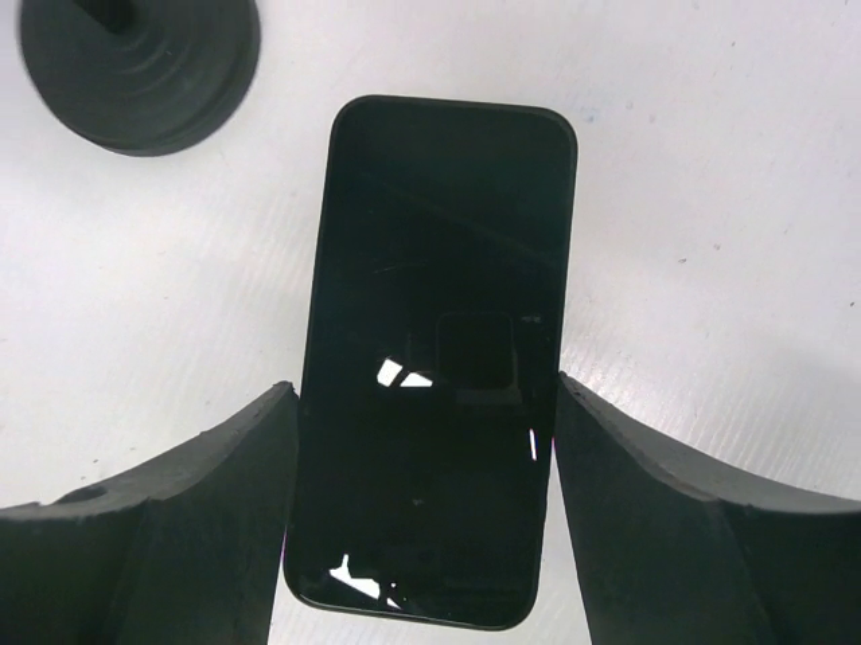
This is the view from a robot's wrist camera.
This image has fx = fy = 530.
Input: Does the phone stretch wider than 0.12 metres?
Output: no
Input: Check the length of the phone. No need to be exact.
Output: ~0.15 metres
